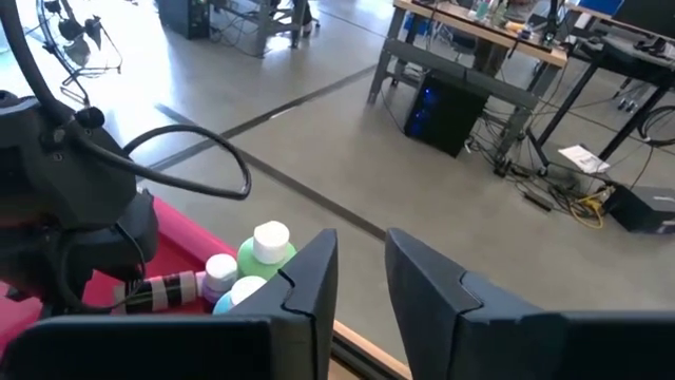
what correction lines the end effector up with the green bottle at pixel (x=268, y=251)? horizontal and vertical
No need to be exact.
Left by 0.06 m and down by 0.08 m.

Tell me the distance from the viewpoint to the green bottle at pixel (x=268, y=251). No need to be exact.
Around 0.26 m.

